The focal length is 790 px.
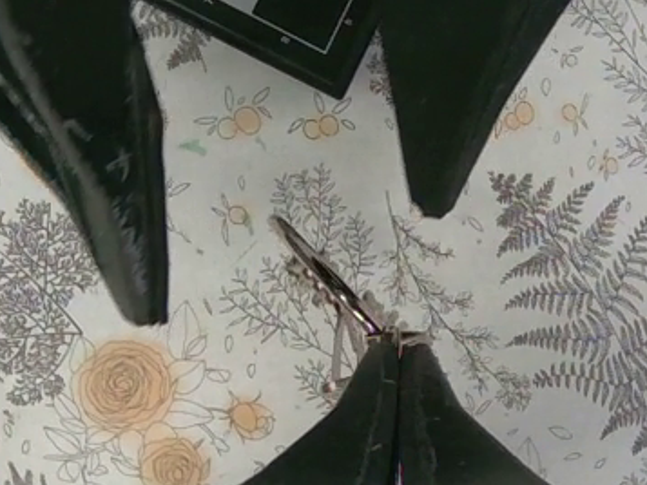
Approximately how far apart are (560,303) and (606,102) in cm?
10.4

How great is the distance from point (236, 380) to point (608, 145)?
0.21 meters

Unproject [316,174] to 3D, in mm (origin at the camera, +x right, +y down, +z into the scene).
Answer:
(-3, -31, 363)

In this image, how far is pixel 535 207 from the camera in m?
0.38

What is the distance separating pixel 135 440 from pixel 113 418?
0.043ft

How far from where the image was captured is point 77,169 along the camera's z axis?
0.14 metres

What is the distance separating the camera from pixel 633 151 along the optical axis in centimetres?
38.3

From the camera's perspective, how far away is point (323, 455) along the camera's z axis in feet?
0.30

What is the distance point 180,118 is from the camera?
1.173ft

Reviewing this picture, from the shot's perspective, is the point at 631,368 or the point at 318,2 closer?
the point at 318,2

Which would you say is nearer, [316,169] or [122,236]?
[122,236]

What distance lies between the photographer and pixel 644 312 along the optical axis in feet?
1.24

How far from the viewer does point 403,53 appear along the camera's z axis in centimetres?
19.7

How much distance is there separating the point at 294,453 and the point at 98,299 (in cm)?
27.2

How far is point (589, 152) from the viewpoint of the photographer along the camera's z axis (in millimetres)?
380

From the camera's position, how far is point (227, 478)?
13.76 inches

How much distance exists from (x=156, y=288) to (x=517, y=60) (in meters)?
0.09

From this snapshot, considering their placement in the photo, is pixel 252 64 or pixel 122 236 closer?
pixel 122 236

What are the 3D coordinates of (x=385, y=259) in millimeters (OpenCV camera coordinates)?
(29, 8, 364)

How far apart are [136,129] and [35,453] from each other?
0.25 meters

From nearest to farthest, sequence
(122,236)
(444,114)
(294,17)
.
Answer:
1. (122,236)
2. (444,114)
3. (294,17)

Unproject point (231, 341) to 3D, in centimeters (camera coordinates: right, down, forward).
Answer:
(-4.0, 4.4, 35.4)

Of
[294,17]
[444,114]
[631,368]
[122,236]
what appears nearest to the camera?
[122,236]
